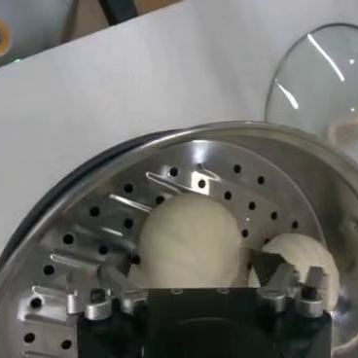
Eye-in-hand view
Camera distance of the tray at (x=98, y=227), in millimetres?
Around 217 mm.
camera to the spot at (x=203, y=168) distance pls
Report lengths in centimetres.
Approximately 24.4 cm.
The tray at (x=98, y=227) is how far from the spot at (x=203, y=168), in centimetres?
Roughly 8.7 cm in a straight line.
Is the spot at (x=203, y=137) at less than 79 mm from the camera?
No
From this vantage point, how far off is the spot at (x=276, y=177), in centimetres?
Approximately 26.9 cm.
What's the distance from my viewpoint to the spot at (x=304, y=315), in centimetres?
The spot at (x=304, y=315) sits about 14.9 cm away.
